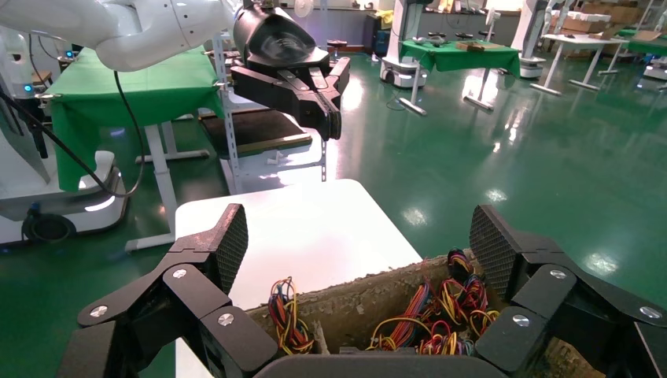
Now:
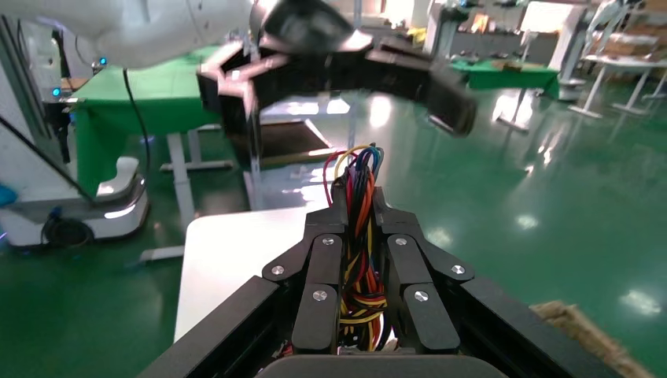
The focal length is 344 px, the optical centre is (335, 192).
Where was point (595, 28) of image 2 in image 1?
[553, 8]
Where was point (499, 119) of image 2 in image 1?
[467, 98]
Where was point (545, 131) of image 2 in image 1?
[510, 108]
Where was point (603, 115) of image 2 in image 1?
[563, 91]
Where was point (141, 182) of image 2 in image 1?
[119, 174]
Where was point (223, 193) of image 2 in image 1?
[202, 181]
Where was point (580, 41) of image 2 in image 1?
[539, 20]
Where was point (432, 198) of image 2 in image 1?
[405, 176]
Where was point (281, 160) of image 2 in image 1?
[257, 146]
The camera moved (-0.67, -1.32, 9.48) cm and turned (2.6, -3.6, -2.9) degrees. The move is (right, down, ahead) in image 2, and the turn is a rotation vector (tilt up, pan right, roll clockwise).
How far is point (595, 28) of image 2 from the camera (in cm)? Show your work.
Same point in image 1: (553, 8)
Lens distortion: small
With the camera's turn undone = (553, 8) rotated by (-2.6, 3.6, 2.9) degrees = (588, 32)
Parallax in x = 588 - 595 = -7 px, too small to triangulate
Estimated depth ~ 483.8 cm
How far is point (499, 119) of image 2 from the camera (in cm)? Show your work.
Same point in image 1: (467, 98)
Lens distortion: small
With the camera's turn undone = (467, 98) rotated by (-2.6, 3.6, 2.9) degrees = (495, 120)
Parallax in x = 495 - 499 = -4 px, too small to triangulate
Estimated depth ~ 394.5 cm
